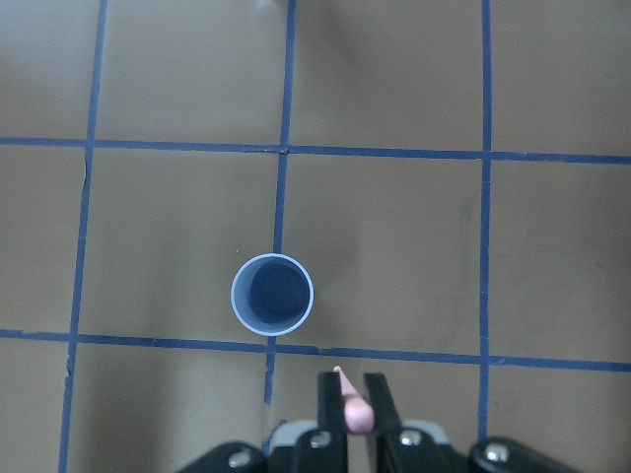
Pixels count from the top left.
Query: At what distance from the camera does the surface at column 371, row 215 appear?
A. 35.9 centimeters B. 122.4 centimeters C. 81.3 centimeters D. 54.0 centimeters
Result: D. 54.0 centimeters
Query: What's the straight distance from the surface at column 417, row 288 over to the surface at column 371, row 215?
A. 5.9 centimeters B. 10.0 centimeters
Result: B. 10.0 centimeters
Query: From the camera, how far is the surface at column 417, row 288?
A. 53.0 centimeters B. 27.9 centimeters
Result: A. 53.0 centimeters
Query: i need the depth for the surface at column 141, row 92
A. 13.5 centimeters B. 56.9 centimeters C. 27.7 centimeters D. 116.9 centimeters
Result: B. 56.9 centimeters
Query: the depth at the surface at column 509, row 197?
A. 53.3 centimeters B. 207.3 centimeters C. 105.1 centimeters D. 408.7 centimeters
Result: A. 53.3 centimeters
